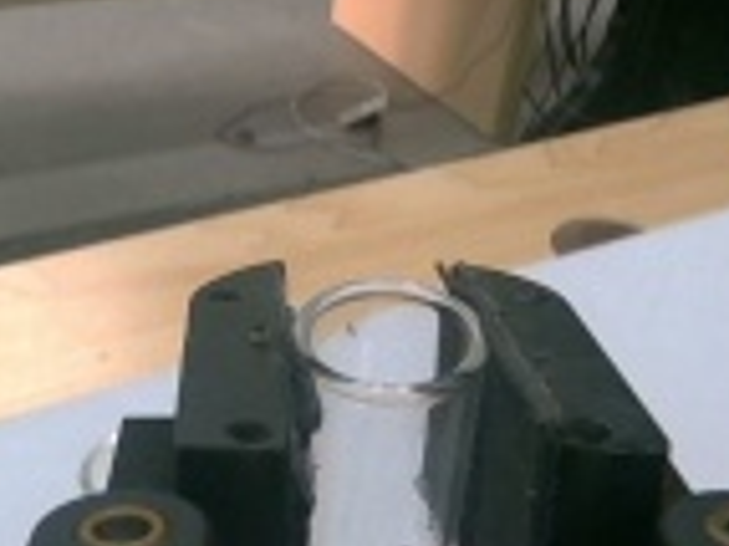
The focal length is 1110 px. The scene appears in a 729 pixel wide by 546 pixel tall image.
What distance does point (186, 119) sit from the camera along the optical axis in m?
1.986

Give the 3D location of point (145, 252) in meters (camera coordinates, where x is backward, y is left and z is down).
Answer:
(-0.420, 0.085, -0.008)

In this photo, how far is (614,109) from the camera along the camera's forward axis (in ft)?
5.167

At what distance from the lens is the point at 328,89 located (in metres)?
2.160

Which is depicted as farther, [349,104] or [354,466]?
[349,104]

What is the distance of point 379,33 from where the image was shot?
7.419 ft

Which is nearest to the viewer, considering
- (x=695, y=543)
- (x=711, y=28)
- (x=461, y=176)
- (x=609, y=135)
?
(x=695, y=543)

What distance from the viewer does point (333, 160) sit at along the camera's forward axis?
1.918 meters

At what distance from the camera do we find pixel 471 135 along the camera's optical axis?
203.5 centimetres

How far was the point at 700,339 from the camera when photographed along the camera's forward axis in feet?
1.251

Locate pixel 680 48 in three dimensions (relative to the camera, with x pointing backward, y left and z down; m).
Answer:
(-1.493, -0.402, -0.286)

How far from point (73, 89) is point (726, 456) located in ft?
6.157

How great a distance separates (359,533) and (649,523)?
0.078ft

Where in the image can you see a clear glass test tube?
(374, 477)

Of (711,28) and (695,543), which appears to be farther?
(711,28)

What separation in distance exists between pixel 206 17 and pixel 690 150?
1981 mm

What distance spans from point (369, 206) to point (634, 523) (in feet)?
1.288

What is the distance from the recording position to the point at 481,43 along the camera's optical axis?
1.973 m
